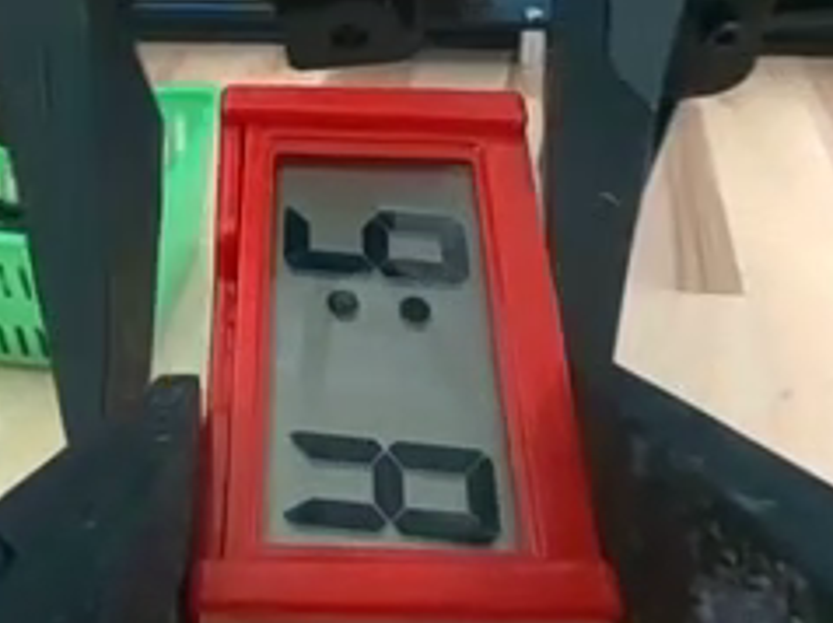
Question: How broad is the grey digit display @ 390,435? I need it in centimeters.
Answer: 2.1

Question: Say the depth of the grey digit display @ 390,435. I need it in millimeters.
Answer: 102

